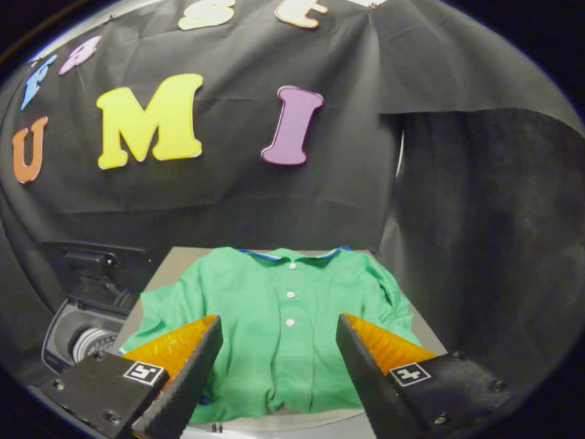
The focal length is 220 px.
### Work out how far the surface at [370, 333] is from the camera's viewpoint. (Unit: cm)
Roughly 10.9 centimetres

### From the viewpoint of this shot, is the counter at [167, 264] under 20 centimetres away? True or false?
False

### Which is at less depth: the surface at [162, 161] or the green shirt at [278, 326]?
The green shirt at [278, 326]

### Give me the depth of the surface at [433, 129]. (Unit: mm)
Roughly 478 millimetres

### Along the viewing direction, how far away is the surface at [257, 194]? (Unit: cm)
Roughly 68.5 centimetres

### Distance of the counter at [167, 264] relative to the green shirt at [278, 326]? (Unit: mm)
Roughly 239 millimetres

